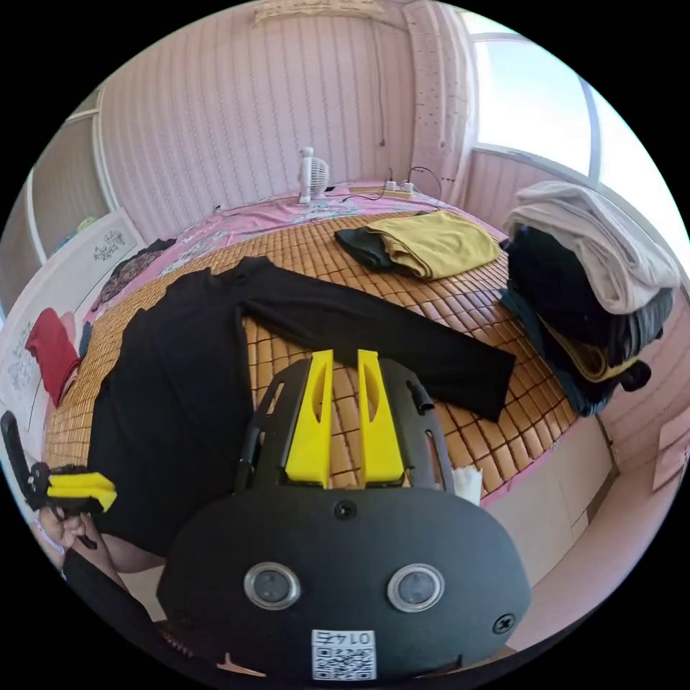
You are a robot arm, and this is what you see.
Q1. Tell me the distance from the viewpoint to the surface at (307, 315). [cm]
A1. Its depth is about 35.5 centimeters.

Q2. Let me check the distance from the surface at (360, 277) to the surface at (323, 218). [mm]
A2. Around 543 millimeters.

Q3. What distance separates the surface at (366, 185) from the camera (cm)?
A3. Its depth is about 133.8 centimeters.

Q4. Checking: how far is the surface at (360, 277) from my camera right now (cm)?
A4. It's roughly 43.6 centimeters from the lens.

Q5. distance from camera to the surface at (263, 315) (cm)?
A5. Around 35.9 centimeters.

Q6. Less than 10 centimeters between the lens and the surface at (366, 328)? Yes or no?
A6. No

